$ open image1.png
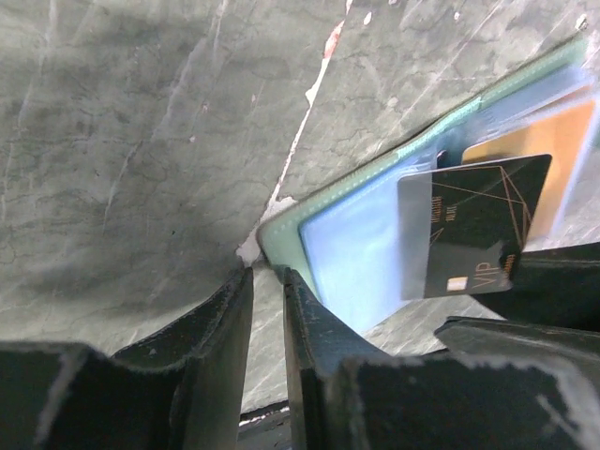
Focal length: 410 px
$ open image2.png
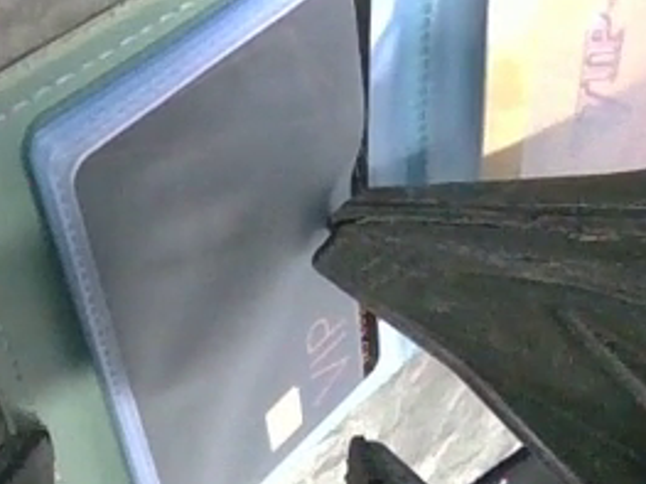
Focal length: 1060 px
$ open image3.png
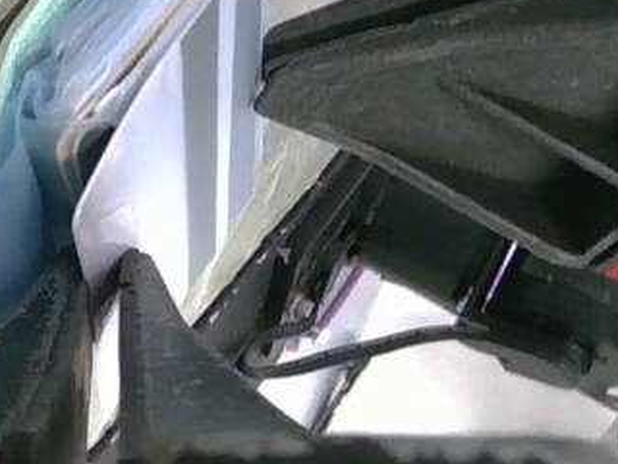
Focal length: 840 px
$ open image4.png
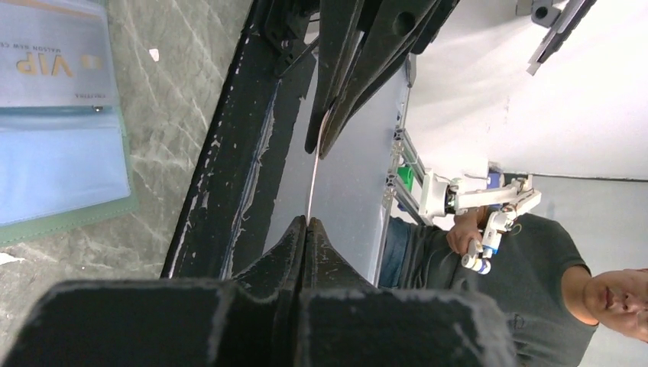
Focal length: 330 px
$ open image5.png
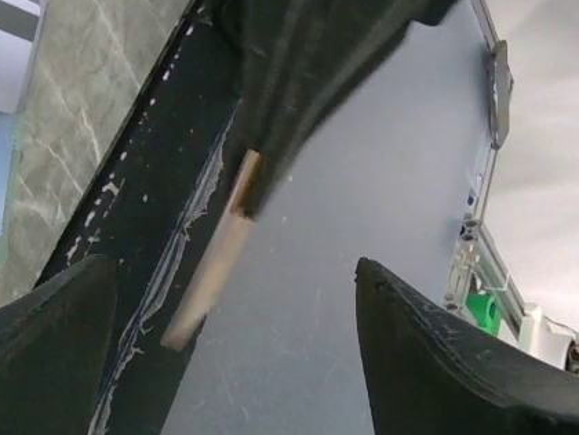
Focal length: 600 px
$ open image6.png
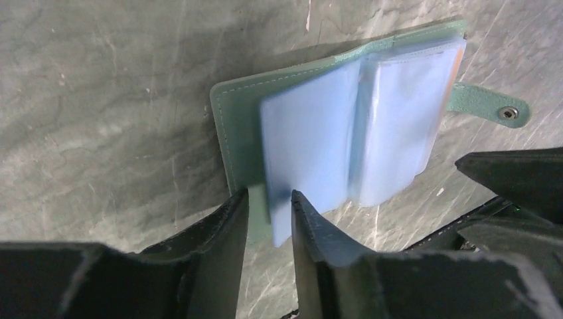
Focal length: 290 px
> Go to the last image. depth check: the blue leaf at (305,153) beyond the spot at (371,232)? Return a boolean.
False
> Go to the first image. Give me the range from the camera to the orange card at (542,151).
Approximately 0.168 metres
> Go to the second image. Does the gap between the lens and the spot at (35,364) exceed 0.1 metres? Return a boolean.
True
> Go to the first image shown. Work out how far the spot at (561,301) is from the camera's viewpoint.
Approximately 0.201 metres
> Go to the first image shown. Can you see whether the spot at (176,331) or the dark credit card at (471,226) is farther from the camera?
The dark credit card at (471,226)
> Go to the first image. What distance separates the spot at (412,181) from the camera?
Approximately 0.156 metres
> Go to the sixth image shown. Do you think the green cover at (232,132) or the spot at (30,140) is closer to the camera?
The spot at (30,140)
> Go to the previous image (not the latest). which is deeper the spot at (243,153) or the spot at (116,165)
The spot at (116,165)
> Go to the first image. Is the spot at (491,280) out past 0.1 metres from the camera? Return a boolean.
True
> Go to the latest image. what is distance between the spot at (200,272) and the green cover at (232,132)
Approximately 0.075 metres
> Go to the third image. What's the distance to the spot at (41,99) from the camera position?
Approximately 0.114 metres
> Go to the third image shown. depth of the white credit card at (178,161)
Approximately 0.150 metres
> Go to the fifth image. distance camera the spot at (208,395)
Approximately 0.410 metres
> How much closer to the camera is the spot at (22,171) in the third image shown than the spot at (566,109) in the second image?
0.067 metres
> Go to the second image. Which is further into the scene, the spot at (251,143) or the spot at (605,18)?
The spot at (605,18)
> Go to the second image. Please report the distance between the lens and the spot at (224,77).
Approximately 0.135 metres
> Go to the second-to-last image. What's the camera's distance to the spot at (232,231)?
Approximately 0.179 metres
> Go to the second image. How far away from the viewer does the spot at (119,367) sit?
Approximately 0.145 metres
